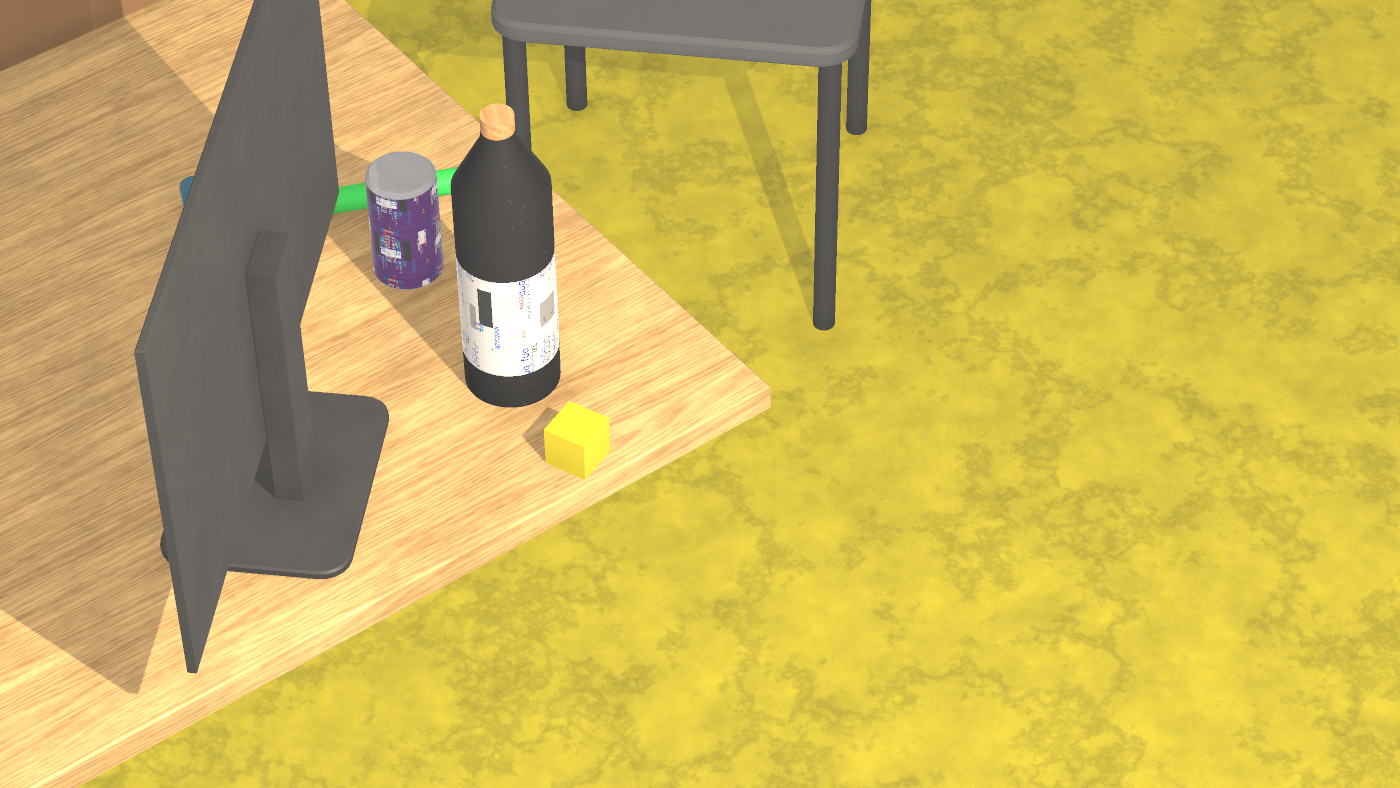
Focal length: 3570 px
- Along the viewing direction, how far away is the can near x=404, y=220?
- ~328 cm
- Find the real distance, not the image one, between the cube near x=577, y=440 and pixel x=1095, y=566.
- ~123 cm
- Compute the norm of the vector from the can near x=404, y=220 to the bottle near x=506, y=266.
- ~20 cm
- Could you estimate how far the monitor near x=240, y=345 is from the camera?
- ~296 cm
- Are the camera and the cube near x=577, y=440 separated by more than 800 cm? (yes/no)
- No
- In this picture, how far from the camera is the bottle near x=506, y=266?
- ~311 cm
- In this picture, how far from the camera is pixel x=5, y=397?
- ~325 cm
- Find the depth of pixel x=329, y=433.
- ~320 cm
